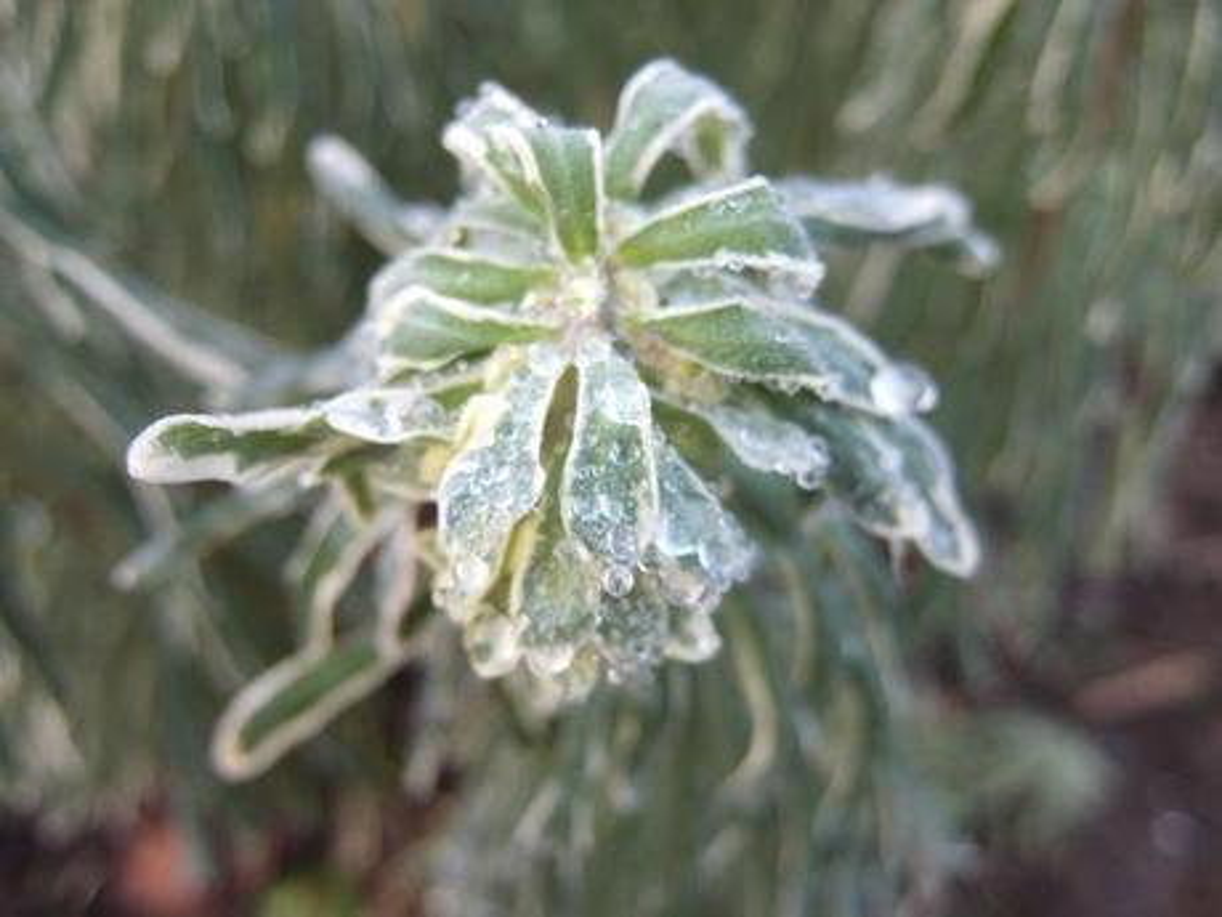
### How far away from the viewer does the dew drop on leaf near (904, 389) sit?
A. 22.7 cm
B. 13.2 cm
A

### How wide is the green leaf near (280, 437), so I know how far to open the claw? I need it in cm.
0.5 cm

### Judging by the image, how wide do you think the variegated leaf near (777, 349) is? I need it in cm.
0.6 cm

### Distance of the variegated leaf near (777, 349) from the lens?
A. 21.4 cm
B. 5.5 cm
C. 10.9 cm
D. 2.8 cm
A

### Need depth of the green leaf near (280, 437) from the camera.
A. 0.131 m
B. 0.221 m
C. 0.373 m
B

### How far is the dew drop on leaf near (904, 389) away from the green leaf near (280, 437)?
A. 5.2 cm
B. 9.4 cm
A

